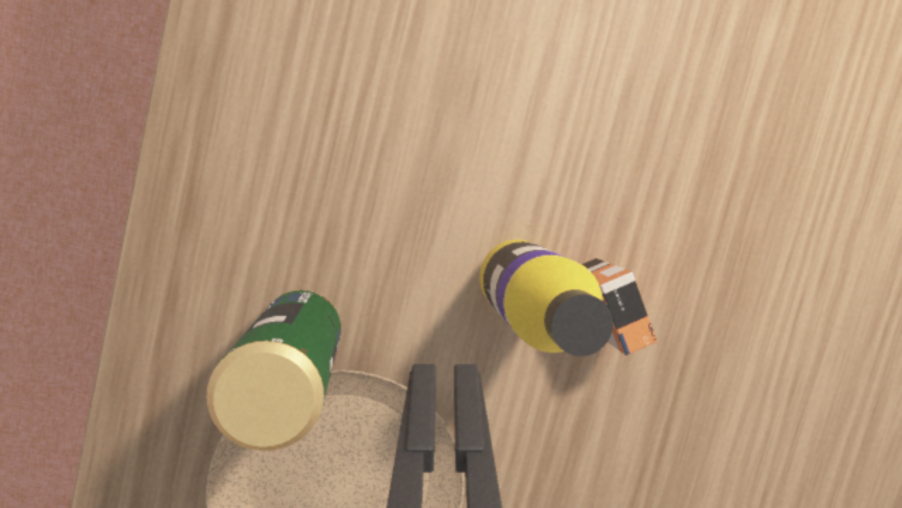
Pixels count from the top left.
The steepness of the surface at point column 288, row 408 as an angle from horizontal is 0 deg.
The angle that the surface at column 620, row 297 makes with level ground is 0 deg.
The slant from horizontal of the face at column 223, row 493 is 38 deg.
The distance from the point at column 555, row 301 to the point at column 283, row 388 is 13.4 centimeters.
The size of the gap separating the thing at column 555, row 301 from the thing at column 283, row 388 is 9.9 centimeters.
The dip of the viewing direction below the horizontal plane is 80 deg.
